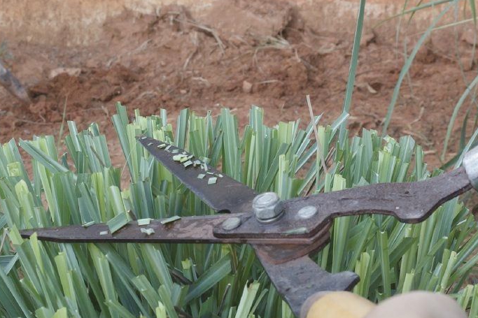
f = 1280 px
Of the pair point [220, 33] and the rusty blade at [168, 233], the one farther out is point [220, 33].
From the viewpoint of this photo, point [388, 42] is 2.04 m away.
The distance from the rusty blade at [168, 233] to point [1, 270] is 0.13 m.
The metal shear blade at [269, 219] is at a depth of 0.94 m.
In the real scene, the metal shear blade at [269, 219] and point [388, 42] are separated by 1.15 m, point to point.
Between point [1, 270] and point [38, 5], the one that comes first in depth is point [1, 270].
